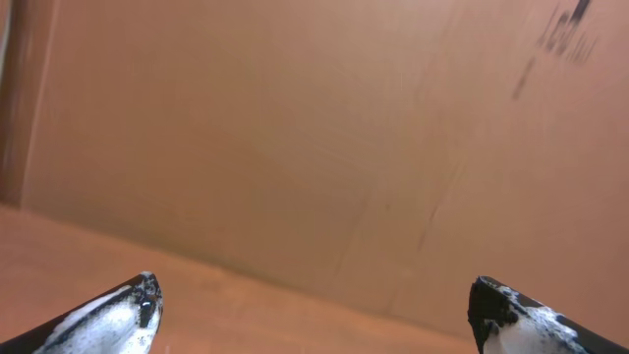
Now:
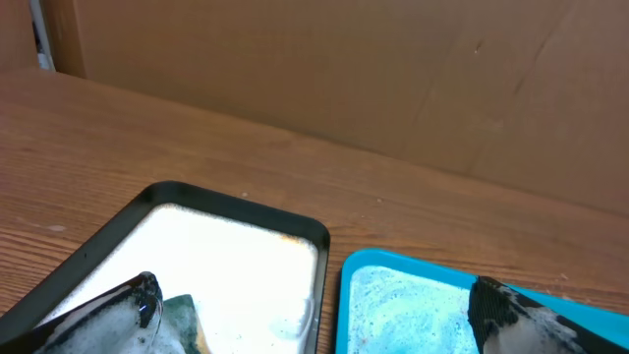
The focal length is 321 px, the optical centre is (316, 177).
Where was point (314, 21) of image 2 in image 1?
[253, 178]
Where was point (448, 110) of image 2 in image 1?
[367, 257]
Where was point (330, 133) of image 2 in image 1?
[262, 272]
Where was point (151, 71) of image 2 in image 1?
[93, 205]
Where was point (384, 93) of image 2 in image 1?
[312, 240]
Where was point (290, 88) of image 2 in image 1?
[227, 231]
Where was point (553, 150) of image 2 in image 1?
[456, 294]
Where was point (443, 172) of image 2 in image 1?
[365, 313]
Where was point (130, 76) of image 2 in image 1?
[69, 208]
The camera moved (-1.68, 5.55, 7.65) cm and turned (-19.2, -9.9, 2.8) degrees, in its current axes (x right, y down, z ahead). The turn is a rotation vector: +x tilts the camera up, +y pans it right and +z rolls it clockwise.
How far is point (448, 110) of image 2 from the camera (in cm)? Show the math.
Match in image 1: (367, 257)
Lens distortion: small
Corrected for the turn = (367, 257) rotated by (19.2, 9.9, -2.8) degrees = (426, 145)
Parallax in y = 145 - 110 = 35 px
Pixels from centre = 145 - 177 = -32 px
Depth = (focal length · move down - pixels from centre · move ahead) / parallax = (321 · 5.55 - (-32) · 7.65) / 35 = (1781.55 - (-244.8)) / 35 = 2026.35 / 35 = 57.9 cm
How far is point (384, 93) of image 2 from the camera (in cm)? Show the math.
Match in image 1: (312, 240)
Lens distortion: small
Corrected for the turn = (312, 240) rotated by (19.2, 9.9, -2.8) degrees = (369, 130)
Parallax in y = 130 - 93 = 37 px
Pixels from centre = 130 - 177 = -47 px
Depth = (focal length · move down - pixels from centre · move ahead) / parallax = (321 · 5.55 - (-47) · 7.65) / 37 = (1781.55 - (-359.55)) / 37 = 2141.1 / 37 = 57.9 cm
